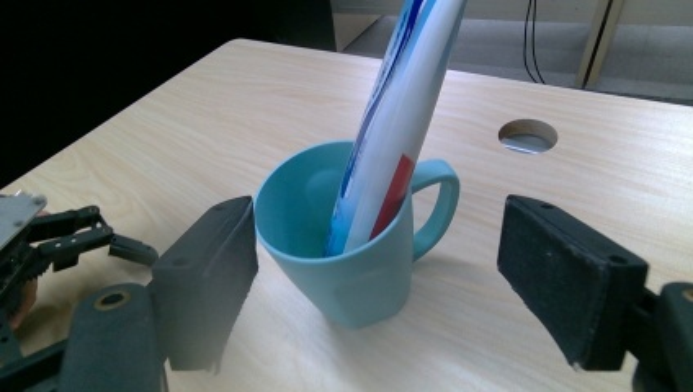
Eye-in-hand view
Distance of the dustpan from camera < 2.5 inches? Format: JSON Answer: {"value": null}
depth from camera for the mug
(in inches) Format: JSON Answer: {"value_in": 6.5}
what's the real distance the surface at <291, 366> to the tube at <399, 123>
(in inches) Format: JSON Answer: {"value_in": 6.9}
